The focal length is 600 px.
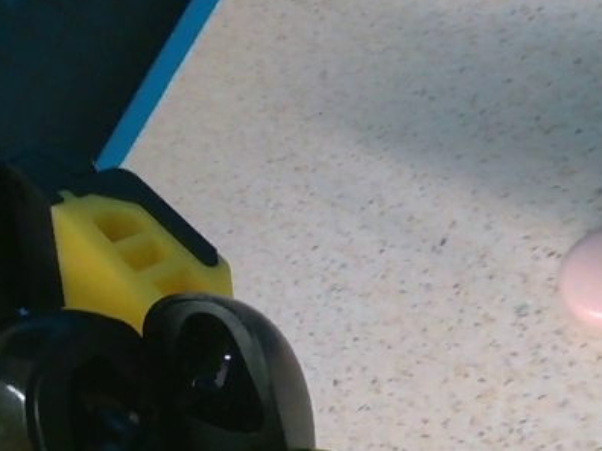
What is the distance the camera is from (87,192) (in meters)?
0.145

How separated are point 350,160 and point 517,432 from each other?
0.214 metres

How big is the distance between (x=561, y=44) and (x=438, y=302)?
0.546 feet

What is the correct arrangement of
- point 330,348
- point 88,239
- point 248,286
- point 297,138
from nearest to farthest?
1. point 88,239
2. point 330,348
3. point 248,286
4. point 297,138

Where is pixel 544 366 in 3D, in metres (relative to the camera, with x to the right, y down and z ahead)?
(0.117, 0.068, 0.284)

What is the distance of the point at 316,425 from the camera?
1.146ft

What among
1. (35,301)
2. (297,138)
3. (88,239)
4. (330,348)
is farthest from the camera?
(297,138)

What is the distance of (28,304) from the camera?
6.10 inches

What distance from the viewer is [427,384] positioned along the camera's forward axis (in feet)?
1.040

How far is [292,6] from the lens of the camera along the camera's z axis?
54.5cm

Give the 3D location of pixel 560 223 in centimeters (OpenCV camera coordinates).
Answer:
(13.3, 0.0, 31.0)

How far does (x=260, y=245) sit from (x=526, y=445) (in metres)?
0.235

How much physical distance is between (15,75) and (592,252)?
1.868 ft

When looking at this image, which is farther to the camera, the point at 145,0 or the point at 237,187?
the point at 145,0

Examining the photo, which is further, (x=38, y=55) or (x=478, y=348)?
(x=38, y=55)

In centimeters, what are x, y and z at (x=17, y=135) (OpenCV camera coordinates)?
(-30.3, -9.5, 63.2)

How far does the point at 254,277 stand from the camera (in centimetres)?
43.5

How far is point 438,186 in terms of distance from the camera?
0.367m

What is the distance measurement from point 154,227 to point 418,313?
0.228 meters

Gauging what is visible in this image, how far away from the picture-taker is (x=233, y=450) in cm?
8.4

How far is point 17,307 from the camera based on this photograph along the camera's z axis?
0.501ft

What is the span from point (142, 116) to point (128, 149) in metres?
0.043

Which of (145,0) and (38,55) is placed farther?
(145,0)
